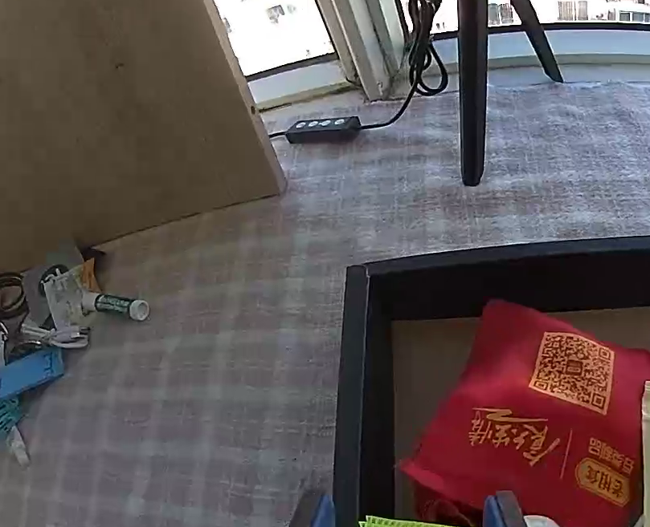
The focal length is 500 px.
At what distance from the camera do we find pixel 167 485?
0.913 ft

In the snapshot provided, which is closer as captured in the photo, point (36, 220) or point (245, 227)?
point (245, 227)

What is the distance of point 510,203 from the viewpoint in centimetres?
31.4

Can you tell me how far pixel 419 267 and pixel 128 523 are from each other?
0.241 meters

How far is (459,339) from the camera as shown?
263 mm

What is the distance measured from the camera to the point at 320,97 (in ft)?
1.528

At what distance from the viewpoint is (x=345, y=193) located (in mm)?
370

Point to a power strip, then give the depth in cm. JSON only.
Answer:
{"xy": [320, 130], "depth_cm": 41.0}

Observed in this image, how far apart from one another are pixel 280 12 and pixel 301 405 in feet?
1.191

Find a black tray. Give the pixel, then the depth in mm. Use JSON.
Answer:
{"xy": [353, 402], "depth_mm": 215}

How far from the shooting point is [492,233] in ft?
0.998

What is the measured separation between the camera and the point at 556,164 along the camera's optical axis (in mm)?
322

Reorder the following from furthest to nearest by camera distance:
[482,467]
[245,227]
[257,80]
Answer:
[257,80]
[245,227]
[482,467]

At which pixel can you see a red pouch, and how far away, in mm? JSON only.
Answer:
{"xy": [533, 419], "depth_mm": 180}

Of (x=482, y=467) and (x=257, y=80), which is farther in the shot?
(x=257, y=80)

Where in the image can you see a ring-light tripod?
[471,41]

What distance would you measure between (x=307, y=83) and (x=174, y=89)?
158 mm

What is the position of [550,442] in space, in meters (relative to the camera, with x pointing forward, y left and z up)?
(0.174, -0.090, -0.070)

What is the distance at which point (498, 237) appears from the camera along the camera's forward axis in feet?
0.984

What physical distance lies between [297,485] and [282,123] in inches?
13.08

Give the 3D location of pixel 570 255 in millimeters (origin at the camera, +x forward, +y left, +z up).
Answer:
(223, -119, 8)
